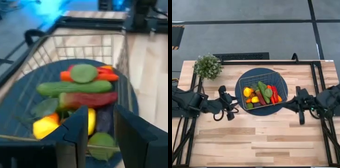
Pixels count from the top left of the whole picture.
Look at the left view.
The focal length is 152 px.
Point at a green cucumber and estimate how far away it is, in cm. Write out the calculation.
Position in the image: (73, 87)
Opposite edges: (37, 90), (112, 85)
Size in the image = √((112 - 37)² + (90 - 85)²) = 75 px
Real size ≈ 16.9 cm
Depth = focal length × real size / size in the image = 152 × 16.9 / 75 = 34.3 cm
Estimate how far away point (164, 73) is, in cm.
43.3
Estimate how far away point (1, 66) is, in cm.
201.4
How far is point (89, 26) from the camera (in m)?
0.656
